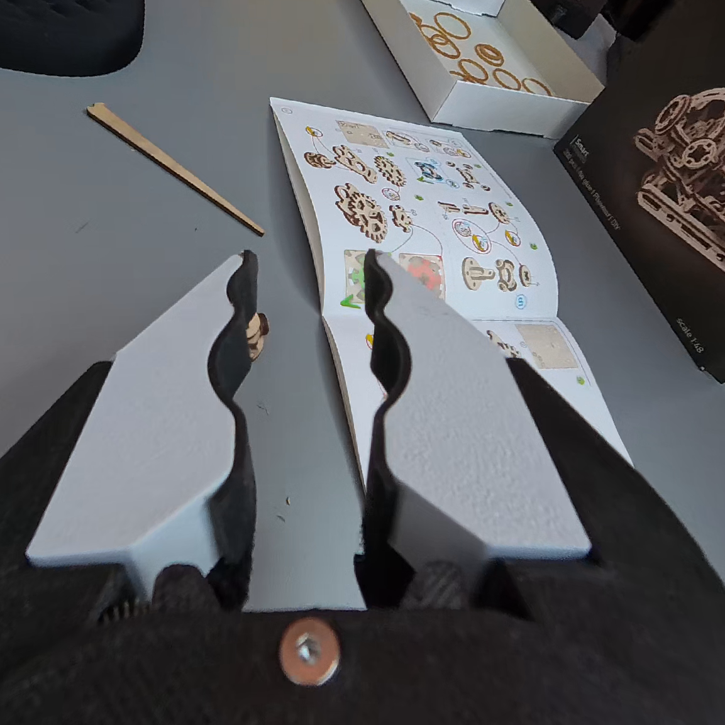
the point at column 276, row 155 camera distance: 0.258 metres
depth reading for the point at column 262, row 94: 0.278 metres
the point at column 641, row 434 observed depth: 0.273 metres
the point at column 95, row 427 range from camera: 0.078 metres
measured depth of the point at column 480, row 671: 0.054 metres
